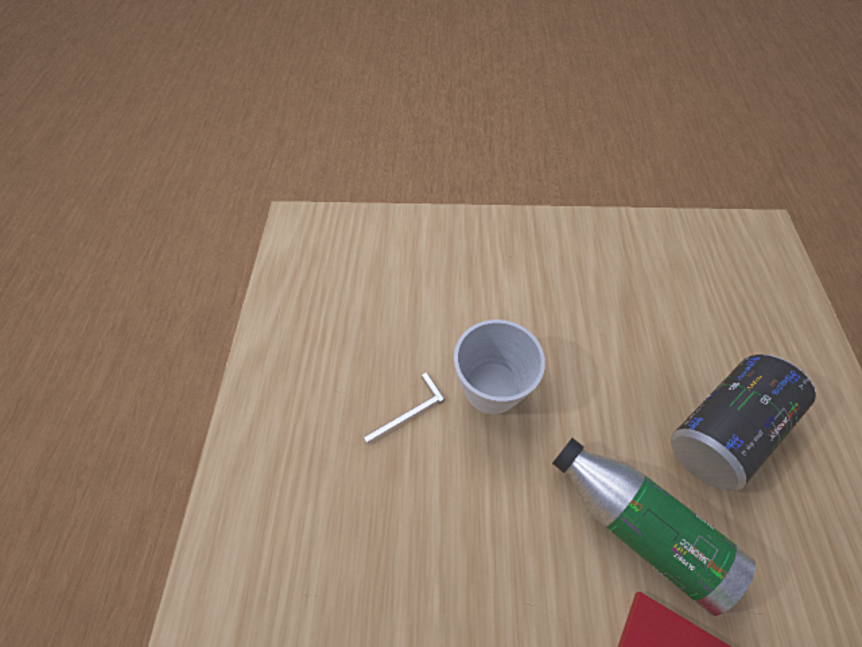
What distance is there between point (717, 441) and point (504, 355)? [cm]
approx. 19.7 centimetres
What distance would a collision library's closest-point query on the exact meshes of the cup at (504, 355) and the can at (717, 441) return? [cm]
approx. 13.0 centimetres
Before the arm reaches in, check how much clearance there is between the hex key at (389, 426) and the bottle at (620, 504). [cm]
approx. 11.8 centimetres
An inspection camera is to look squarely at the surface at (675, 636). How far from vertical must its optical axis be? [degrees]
approx. 0 deg
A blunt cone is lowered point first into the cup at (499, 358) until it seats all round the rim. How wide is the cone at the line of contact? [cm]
approx. 7.5 centimetres
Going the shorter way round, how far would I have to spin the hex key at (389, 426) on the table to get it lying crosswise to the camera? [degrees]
approx. 32 deg
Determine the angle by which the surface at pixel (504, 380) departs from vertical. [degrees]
approx. 90 deg
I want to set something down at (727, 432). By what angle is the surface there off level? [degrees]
approx. 12 deg
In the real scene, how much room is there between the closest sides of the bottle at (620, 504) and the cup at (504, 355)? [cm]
approx. 5.3 centimetres
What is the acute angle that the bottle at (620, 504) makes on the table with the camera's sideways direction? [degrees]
approx. 42 deg
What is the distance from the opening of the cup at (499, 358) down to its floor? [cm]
approx. 6.1 centimetres
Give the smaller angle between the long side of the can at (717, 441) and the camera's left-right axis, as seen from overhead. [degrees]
approx. 40 deg
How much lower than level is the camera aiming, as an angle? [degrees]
approx. 59 deg
